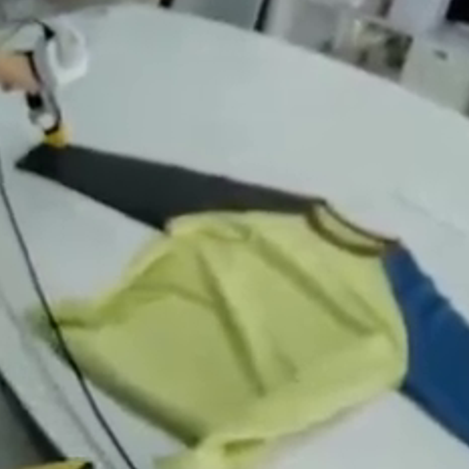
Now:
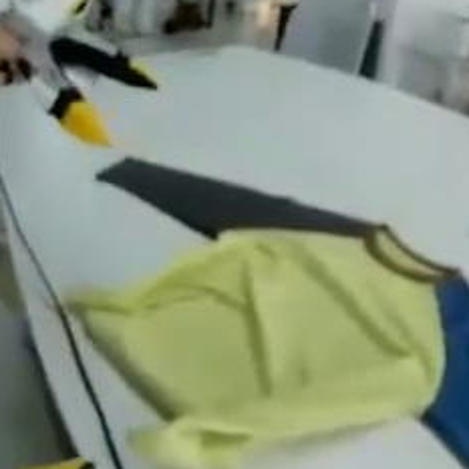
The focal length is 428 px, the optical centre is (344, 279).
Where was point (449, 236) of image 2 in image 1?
[379, 204]
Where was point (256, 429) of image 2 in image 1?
[266, 431]
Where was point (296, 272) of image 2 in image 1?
[252, 258]
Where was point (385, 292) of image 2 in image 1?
[338, 270]
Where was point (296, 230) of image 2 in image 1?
[239, 211]
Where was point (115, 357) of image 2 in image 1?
[104, 377]
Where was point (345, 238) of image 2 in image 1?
[287, 216]
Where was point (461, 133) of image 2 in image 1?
[370, 92]
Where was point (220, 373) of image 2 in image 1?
[209, 375]
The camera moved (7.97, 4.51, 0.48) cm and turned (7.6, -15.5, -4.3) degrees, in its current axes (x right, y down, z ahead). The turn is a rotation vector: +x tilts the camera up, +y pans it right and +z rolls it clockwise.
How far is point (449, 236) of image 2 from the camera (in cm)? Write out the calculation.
Same point in image 1: (379, 204)
Lens distortion: small
Without the rotation = (379, 204) rotated by (-7.6, 15.5, 4.3) degrees = (504, 266)
Disparity in x = 504 - 449 = 55 px
Pixels from centre = 504 - 344 = 160 px
Depth = (focal length × move right - pixels from centre × move ahead) / disparity = (428 × 7.97 - 160 × 0.48) / 55 = (3411.16 - 76.8) / 55 = 3334.36 / 55 = 60.6 cm
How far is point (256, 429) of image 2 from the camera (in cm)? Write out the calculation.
Same point in image 1: (266, 431)
Lens distortion: too large to triangulate
Depth ≈ 29.3 cm
